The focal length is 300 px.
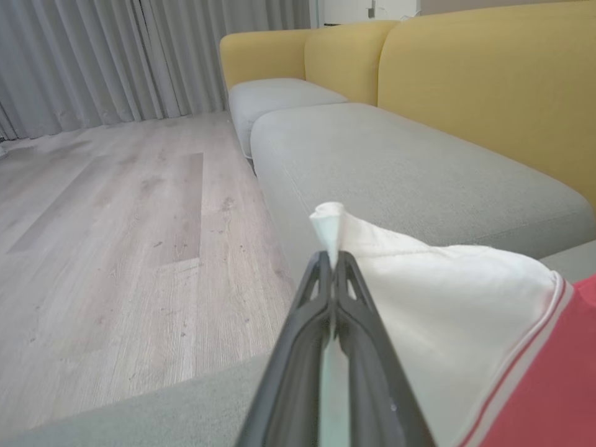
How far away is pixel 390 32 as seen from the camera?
127.8cm

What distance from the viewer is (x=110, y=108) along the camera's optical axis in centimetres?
306.9

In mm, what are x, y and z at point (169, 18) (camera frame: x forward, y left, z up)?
(2849, 1145, 1834)

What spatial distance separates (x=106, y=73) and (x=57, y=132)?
0.730 metres

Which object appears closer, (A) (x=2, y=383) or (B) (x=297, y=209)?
(B) (x=297, y=209)

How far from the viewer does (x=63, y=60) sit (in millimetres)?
2817

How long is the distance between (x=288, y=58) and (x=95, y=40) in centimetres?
177.8

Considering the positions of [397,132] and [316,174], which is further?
[397,132]

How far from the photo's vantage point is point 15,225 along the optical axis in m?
1.423

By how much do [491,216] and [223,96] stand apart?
3.212 m

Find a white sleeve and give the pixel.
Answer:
(462, 298)

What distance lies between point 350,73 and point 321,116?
2.219ft

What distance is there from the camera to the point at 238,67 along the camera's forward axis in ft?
7.797

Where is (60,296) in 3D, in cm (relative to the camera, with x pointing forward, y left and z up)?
(96.5, 72.0, -22.3)

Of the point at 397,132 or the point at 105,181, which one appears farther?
the point at 105,181

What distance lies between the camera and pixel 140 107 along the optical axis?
311.7 cm

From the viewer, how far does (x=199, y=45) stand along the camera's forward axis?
298.8cm

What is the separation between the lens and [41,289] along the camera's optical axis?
1003 millimetres

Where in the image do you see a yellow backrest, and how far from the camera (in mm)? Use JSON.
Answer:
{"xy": [554, 104], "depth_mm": 610}
